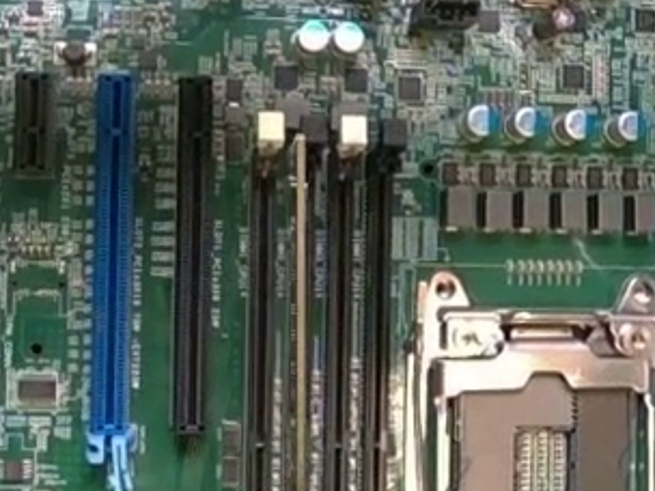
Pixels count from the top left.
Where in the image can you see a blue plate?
I don't see a blue plate.
